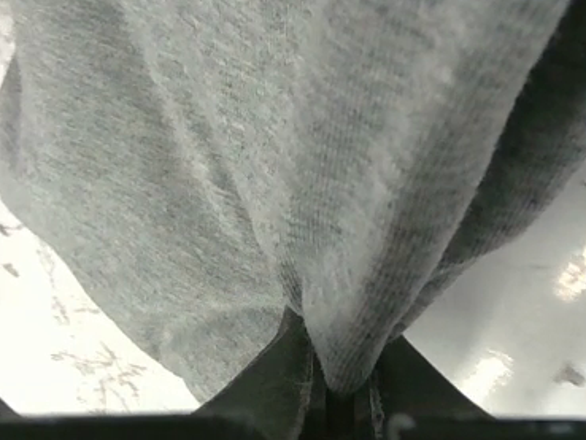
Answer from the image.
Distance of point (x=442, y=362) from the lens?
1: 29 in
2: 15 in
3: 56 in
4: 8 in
4: 8 in
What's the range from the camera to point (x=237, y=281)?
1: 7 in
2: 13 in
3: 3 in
1: 7 in
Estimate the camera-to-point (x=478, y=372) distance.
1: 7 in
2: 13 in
1: 7 in
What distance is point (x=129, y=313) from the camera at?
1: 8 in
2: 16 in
1: 8 in
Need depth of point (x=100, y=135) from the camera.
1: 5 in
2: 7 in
2: 7 in
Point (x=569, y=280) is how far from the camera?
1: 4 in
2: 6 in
2: 6 in
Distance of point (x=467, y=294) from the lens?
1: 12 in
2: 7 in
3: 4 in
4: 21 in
2: 7 in
